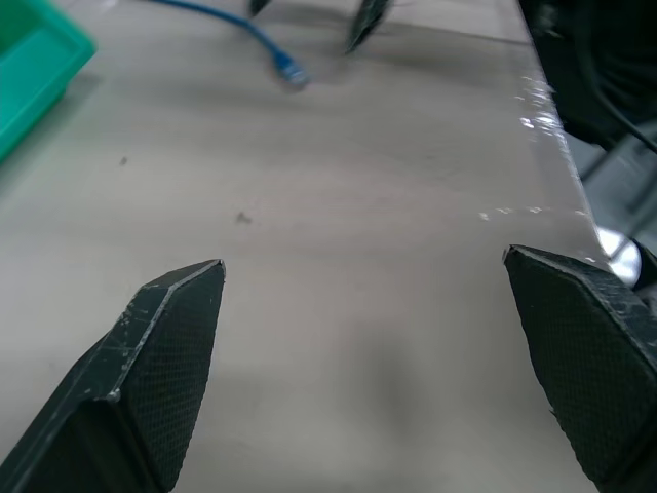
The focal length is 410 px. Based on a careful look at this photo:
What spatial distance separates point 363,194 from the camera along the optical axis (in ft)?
0.643

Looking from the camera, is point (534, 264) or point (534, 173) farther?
point (534, 173)

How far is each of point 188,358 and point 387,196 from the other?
0.458 feet

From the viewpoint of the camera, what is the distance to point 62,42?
0.222 meters

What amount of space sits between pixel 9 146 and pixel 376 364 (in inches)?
8.24

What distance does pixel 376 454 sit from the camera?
0.116 metres

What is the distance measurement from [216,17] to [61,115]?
134 millimetres

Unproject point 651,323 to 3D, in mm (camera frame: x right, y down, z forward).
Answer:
(50, 12, 62)

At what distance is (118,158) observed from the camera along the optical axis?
20.8 centimetres

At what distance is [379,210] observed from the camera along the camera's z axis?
0.190 metres

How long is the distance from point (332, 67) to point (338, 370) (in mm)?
199

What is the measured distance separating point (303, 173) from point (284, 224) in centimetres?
3.5

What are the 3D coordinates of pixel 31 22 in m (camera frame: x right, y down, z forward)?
(-0.160, -0.122, 0.215)

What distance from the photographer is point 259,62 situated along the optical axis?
0.262 meters

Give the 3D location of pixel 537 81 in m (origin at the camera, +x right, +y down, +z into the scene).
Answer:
(0.141, -0.113, 0.270)

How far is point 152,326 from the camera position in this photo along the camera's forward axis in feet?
0.210

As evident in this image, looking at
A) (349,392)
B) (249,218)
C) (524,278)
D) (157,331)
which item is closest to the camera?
(157,331)

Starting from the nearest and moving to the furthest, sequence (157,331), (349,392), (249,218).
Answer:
(157,331), (349,392), (249,218)

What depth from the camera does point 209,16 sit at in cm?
29.7

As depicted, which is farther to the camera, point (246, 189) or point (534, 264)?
point (246, 189)

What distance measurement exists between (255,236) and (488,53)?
0.222 m

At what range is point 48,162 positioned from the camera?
206mm

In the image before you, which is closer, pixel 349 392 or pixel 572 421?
pixel 572 421
